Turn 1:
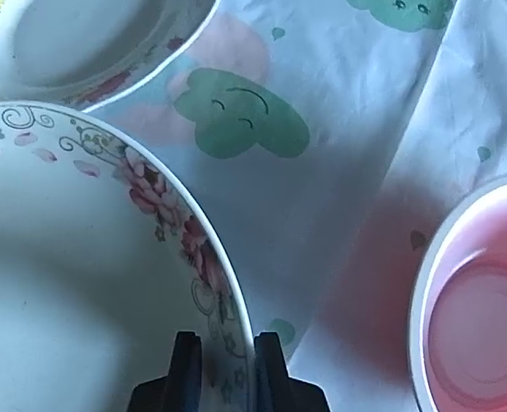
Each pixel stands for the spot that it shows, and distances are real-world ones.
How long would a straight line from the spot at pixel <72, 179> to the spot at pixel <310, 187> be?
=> 10.6cm
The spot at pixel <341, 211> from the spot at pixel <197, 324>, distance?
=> 9.5cm
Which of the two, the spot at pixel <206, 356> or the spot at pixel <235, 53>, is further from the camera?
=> The spot at pixel <235, 53>
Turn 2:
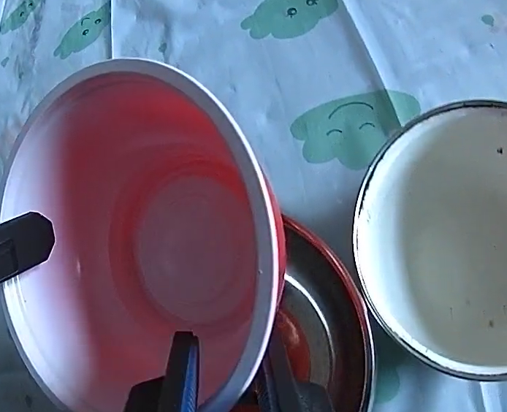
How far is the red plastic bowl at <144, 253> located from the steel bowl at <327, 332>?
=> 7.6cm
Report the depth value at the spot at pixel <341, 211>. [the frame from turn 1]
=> 19.6cm
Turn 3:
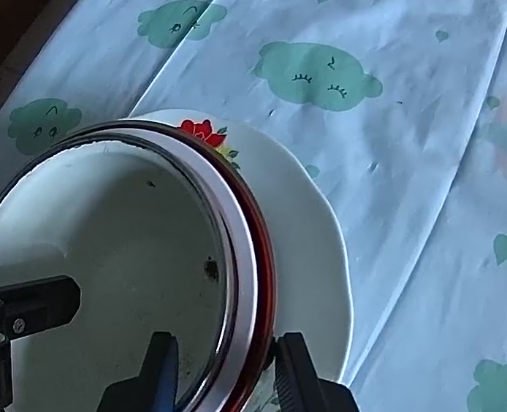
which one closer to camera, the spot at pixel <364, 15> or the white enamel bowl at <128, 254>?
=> The white enamel bowl at <128, 254>
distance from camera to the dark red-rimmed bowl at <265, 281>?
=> 11.9cm
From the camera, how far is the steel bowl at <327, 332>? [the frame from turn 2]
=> 15.4cm
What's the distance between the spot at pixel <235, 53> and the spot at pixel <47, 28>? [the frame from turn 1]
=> 11.8cm
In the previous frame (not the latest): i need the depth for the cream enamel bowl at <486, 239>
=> 18.7cm
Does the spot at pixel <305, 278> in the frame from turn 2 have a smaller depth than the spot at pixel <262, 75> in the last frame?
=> Yes
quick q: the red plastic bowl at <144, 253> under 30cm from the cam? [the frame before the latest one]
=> Yes
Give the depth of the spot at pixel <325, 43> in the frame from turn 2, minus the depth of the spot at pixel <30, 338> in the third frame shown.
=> 10.2cm
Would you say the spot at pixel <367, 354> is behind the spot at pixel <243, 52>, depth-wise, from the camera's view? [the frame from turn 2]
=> No
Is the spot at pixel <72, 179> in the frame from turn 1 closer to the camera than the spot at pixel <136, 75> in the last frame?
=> Yes
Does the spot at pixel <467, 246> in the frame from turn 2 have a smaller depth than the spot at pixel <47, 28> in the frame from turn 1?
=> Yes
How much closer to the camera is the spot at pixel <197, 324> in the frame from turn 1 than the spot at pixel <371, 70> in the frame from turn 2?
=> 11.0cm
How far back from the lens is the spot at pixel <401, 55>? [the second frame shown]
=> 23.1cm
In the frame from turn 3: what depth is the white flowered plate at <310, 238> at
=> 16.7cm
